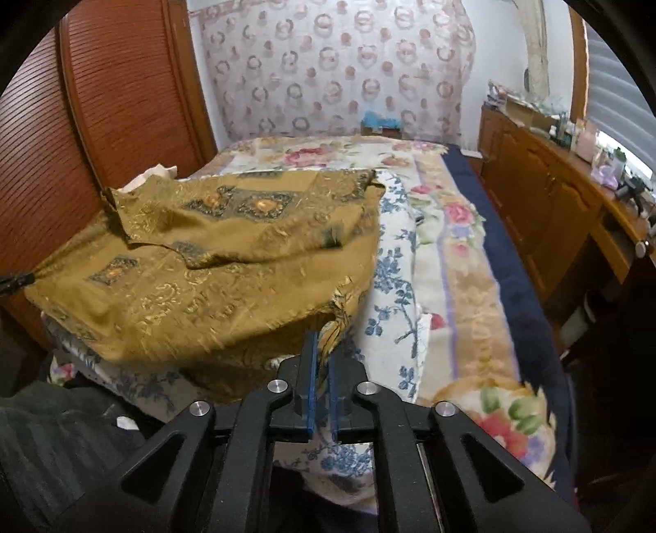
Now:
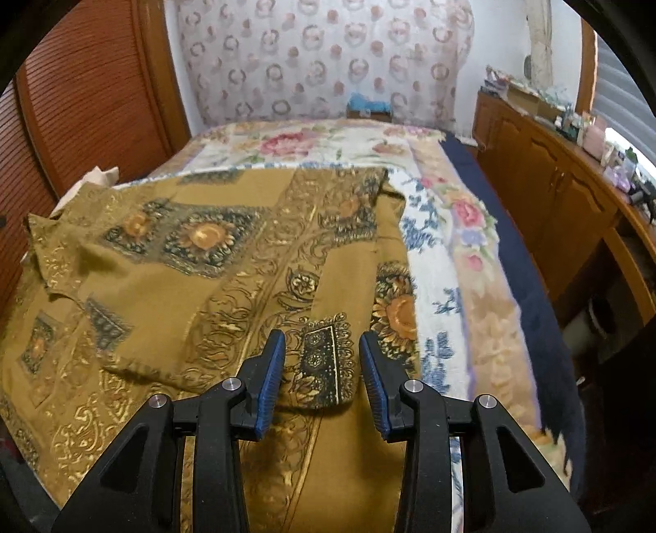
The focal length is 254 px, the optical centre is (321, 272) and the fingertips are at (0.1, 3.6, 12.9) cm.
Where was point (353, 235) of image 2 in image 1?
[350, 202]
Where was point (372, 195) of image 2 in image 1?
[363, 184]
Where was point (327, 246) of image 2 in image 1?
[335, 206]
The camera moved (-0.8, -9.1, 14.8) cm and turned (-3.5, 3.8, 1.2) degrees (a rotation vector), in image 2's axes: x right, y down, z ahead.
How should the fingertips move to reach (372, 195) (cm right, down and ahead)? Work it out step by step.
Same point in image 1: (363, 184)
Lens distortion: too large to triangulate
Estimated depth ≈ 22.1 cm
Right of the camera ≈ 4.7 cm
Down from the camera ≈ -7.0 cm
From the fingertips = (right, down, depth) - fingertips = (4.7, -7.0, 22.1) - (0.1, 3.6, 12.9) = (4.6, -10.6, 9.2) cm
If I closed now, would that point be between the fingertips? no
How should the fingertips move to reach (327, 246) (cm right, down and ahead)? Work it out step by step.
Same point in image 1: (335, 206)
Lens distortion: small
Corrected for the turn = (335, 206) rotated by (3.5, -3.8, -1.2) degrees = (317, 189)
Shift in y = 189 - 246 = -57 px
Pixels from centre = 189 - 272 = -83 px
Depth = (focal length * move down - pixels from centre * move ahead) / shift = (254 * (-9.1) - (-83) * 14.8) / (-57) = (-2311.4 - (-1228.4)) / (-57) = -1083 / (-57) = 19.0 cm
Right of the camera = (x - centre x) * depth / focal length = (327 - 321) * 19.0 / 254 = 0.4 cm
Down from the camera = (y - centre y) * depth / focal length = (246 - 272) * 19.0 / 254 = -1.9 cm
From the fingertips = (right, down, depth) - fingertips = (0.4, -1.9, 19.0) - (0.1, 3.6, 12.9) = (0.3, -5.5, 6.1) cm
If I closed now, would that point be between the fingertips? no
